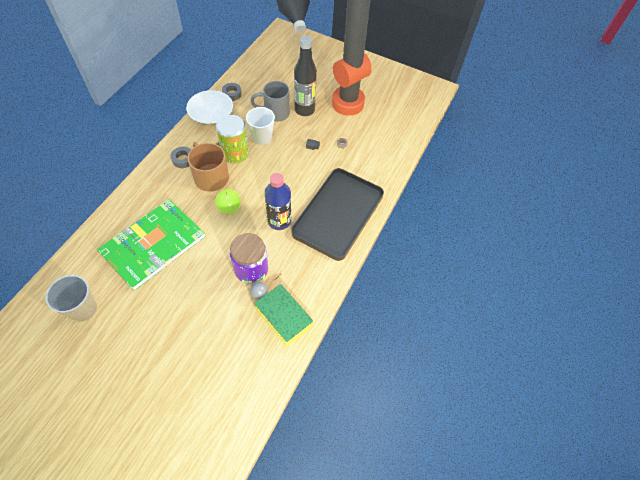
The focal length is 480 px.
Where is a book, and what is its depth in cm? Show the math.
Position in the image: (151, 244)
Opposite edges: (115, 270), (186, 215)
Span in the image = √((186 − 115)² + (270 − 215)²) = 90 px
True span ≈ 20.4 cm
Distance = focal length × true span / span in the image = 480 × 20.4 / 90 = 108.8 cm
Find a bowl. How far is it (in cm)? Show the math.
Position in the image: (209, 106)
Opposite edges: (187, 107), (232, 107)
Span in the image = 232 − 187 = 45 px
True span ≈ 12.5 cm
Distance = focal length × true span / span in the image = 480 × 12.5 / 45 = 133.3 cm
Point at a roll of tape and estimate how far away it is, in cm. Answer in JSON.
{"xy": [178, 153], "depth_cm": 127.0}
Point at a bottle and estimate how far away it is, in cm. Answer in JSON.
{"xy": [305, 79], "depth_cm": 125.8}
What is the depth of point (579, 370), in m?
1.79
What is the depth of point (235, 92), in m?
1.38
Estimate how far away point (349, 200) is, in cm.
122.5
